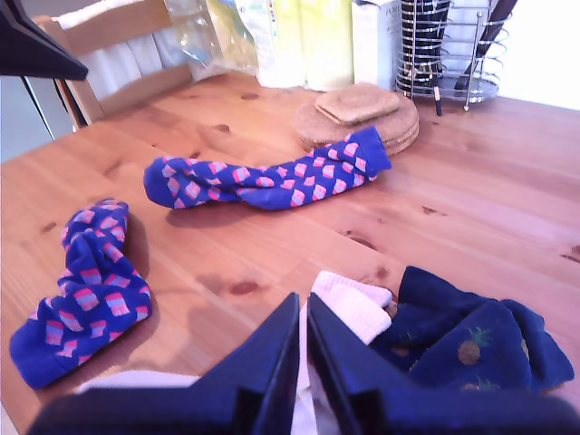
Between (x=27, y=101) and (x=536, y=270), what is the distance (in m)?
2.024

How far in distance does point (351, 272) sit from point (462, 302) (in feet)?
0.369

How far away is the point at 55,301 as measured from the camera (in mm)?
348

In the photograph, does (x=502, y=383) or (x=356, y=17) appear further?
(x=356, y=17)

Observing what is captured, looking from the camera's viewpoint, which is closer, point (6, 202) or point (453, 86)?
point (6, 202)

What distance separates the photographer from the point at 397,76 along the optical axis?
0.699 m

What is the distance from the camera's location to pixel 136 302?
372 millimetres

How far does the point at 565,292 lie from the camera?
35.6 centimetres

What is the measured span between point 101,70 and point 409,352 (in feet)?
2.496

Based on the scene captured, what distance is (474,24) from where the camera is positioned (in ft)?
1.976

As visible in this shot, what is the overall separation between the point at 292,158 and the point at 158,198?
196 mm

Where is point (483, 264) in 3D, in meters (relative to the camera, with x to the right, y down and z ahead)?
(0.178, 0.042, 0.391)

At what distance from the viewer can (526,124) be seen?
0.589m

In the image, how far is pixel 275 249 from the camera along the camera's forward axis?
43.8 cm

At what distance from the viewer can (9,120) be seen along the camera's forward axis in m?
1.720

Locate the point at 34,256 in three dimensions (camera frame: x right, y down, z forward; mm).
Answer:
(-298, 42, 471)

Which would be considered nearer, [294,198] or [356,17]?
[294,198]

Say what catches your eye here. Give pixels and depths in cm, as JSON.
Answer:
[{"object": "chair", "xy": [111, 30], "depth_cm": 77.4}]
